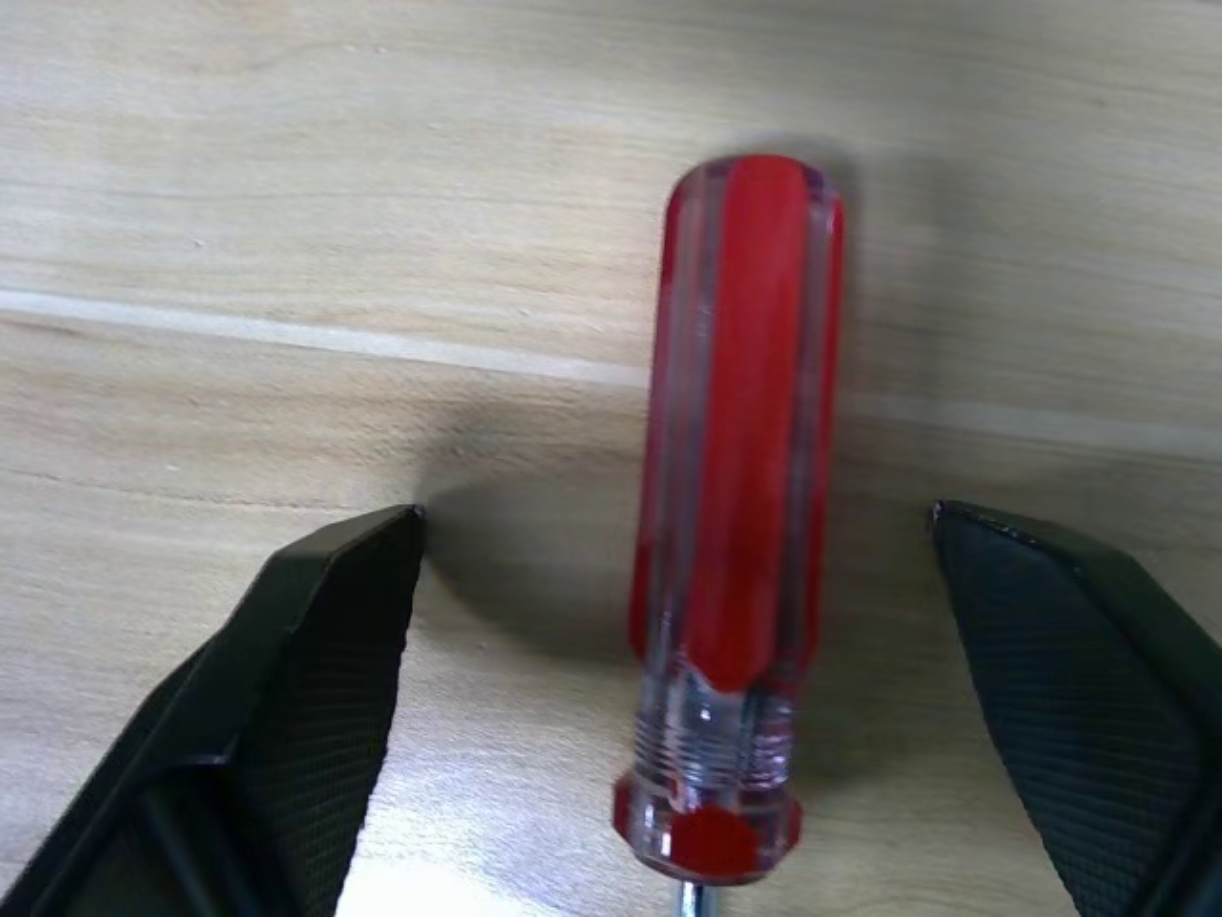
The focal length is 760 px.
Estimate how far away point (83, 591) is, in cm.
10.5
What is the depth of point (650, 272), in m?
0.106
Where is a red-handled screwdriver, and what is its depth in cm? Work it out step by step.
Position in the image: (736, 516)
Edge pixels: (637, 527), (824, 543)
Apparent size = sqrt((824 - 637)**2 + (543 - 527)**2) = 188 px
Real size ~ 2.2 cm
Depth = focal length * real size / apparent size = 760 * 2.2 / 188 = 8.9 cm
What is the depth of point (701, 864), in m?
0.083
